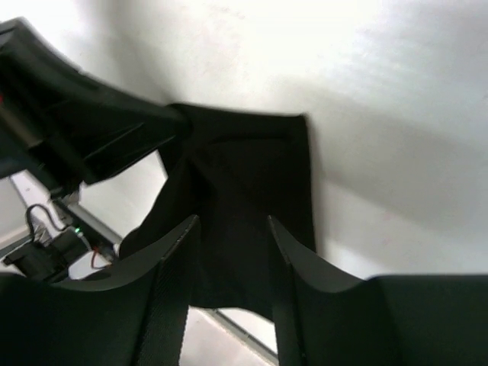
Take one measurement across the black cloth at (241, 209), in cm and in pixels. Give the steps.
Real span ≈ 12.2 cm
Edges: (158, 195), (312, 221)
Apparent span = √((312 - 158)² + (221 - 195)²) = 156 px
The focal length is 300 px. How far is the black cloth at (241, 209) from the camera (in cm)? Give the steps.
Depth = focal length · real span / apparent span = 300 · 12.2 / 156 = 23.5 cm
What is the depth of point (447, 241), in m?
0.173
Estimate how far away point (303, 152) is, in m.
0.192
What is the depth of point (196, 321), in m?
0.509
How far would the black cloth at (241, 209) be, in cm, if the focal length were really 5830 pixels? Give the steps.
Depth = focal length · real span / apparent span = 5830 · 12.2 / 156 = 455.9 cm
